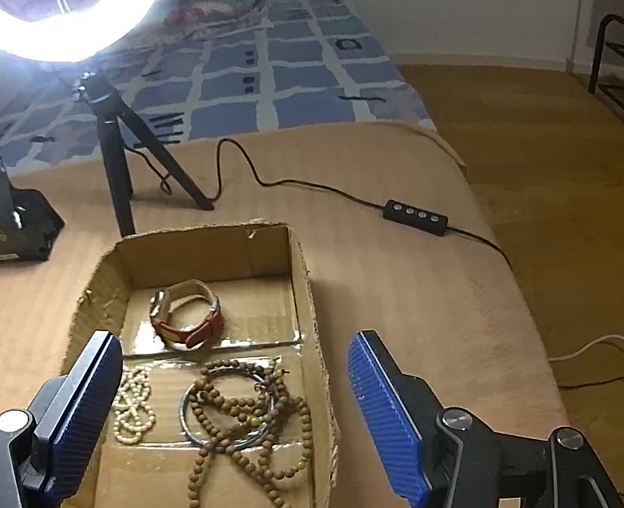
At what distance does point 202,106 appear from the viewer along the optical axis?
0.675 m

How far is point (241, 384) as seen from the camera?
0.978ft

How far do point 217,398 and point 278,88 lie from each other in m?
0.589

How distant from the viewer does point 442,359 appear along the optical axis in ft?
1.035

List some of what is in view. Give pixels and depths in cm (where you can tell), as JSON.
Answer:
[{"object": "tripod", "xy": [115, 178], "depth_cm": 36.2}, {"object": "tan blanket", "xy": [412, 320], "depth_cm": 34.2}, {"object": "cable remote", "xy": [415, 210]}, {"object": "cardboard box", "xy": [306, 321]}]

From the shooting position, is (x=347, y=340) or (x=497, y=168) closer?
(x=347, y=340)

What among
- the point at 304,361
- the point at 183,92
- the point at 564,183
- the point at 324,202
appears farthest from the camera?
the point at 564,183

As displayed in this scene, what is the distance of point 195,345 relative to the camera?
12.17 inches

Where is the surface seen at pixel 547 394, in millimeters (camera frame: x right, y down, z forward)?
(197, 114, 287)

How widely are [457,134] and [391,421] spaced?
4.014 feet

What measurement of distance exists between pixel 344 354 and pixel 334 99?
47.2 centimetres

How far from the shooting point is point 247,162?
0.515m

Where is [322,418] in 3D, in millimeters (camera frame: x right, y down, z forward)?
(9, 98, 236)

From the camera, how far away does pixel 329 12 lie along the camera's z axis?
1114 mm

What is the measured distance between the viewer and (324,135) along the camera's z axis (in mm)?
554

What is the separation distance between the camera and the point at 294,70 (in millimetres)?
764

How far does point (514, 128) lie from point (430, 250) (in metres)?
1.044
